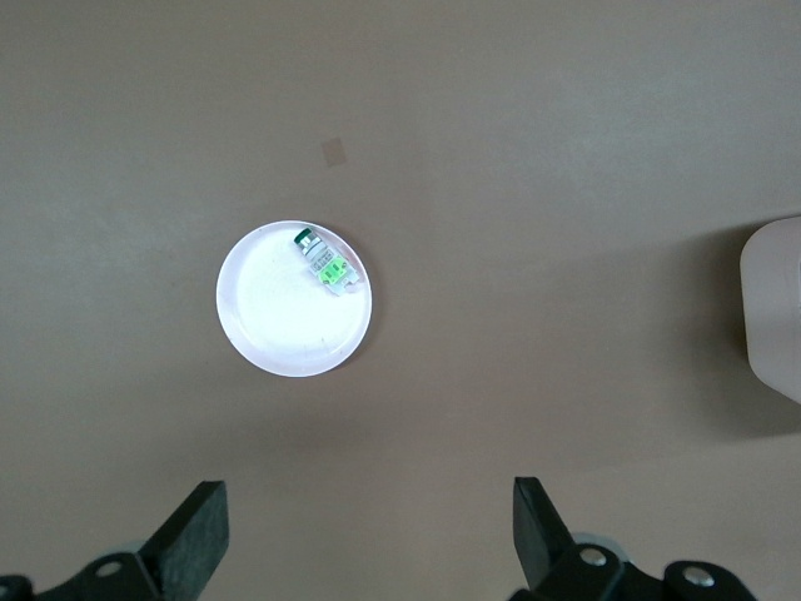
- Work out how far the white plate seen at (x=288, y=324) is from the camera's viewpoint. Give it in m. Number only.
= 0.590
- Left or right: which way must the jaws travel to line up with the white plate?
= left
